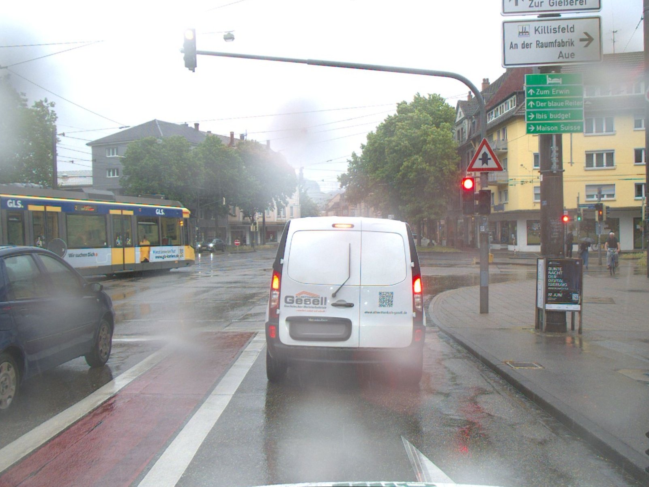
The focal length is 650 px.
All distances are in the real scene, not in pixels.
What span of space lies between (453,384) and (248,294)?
2.28 m

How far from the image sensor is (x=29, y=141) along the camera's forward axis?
246 ft

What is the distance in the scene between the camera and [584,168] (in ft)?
37.2

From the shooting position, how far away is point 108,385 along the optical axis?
27.2 ft

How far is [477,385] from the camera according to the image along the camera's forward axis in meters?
6.71

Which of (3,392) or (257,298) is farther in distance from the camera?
(257,298)

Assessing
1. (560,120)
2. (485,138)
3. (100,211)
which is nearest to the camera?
(560,120)

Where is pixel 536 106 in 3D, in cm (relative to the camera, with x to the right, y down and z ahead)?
(370, -228, 1131)

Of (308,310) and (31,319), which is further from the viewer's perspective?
(308,310)

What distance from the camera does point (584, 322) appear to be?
11388 mm

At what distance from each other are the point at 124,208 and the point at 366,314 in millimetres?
22320

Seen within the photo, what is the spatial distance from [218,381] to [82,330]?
176cm

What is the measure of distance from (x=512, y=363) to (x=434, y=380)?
1.87 meters

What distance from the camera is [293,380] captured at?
677 centimetres

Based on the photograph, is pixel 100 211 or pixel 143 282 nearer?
pixel 143 282

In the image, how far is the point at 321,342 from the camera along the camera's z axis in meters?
6.81

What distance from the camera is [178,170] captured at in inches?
3102

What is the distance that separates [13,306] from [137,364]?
271 cm

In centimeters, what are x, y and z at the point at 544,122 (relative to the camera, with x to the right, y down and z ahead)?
(386, -203, 1135)

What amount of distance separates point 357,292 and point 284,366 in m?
1.04

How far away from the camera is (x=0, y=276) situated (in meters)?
5.73

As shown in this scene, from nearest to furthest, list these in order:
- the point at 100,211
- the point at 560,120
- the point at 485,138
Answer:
1. the point at 560,120
2. the point at 485,138
3. the point at 100,211

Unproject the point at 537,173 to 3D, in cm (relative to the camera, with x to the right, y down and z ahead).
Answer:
(382, -119, 1160)
